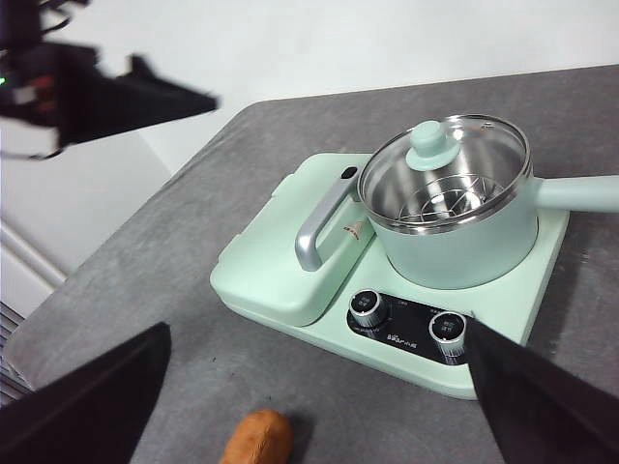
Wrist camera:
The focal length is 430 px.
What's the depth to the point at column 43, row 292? The depth is 56.7 in.
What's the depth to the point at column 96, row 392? The depth is 3.5 in.
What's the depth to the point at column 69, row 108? The depth is 12.6 in.
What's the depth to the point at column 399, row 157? The depth is 17.9 in.
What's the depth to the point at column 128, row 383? The depth is 3.9 in.
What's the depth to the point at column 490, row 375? The depth is 4.2 in.
